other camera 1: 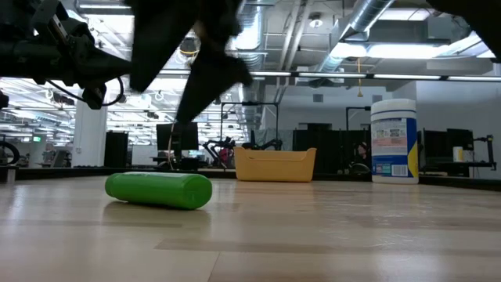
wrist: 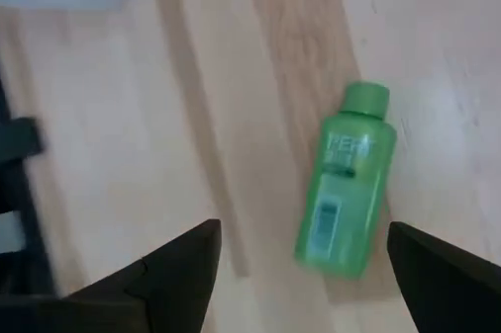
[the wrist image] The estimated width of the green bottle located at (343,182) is 4 centimeters.
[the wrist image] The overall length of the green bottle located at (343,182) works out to 9 centimeters.
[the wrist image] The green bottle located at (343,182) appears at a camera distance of 16 centimeters.
